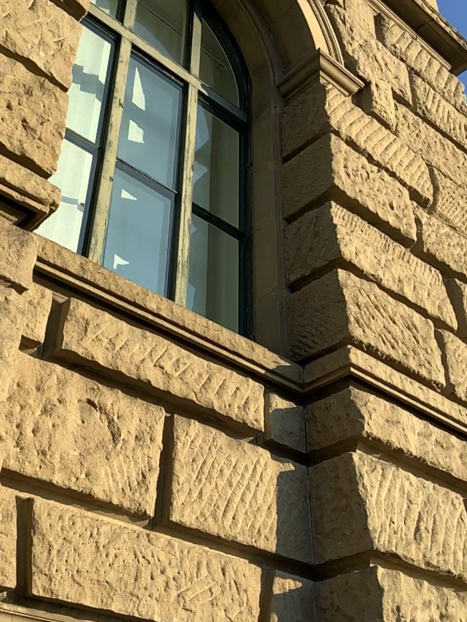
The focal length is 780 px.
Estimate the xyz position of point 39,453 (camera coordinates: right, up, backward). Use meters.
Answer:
(-0.67, -0.50, -2.76)

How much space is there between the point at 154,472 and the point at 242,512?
463mm

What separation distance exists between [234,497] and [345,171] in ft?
7.15

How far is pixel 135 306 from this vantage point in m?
3.38

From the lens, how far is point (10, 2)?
10.3ft

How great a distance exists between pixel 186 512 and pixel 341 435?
2.87ft

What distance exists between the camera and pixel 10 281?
2.58 meters

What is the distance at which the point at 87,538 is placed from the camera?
2.74m

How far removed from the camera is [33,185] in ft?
9.18

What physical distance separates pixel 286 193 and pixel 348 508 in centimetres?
197

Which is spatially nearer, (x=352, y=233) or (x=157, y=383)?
(x=157, y=383)

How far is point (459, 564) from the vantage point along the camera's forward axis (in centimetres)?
365

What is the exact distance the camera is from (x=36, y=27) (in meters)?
3.19

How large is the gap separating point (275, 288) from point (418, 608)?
1785 millimetres

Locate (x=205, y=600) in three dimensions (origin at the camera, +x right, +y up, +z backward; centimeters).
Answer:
(-10, -108, -299)

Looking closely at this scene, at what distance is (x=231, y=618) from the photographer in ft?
10.0

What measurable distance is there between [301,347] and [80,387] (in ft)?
4.45

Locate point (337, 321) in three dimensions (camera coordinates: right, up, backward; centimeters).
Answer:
(51, -5, -385)

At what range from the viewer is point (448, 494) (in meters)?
3.86
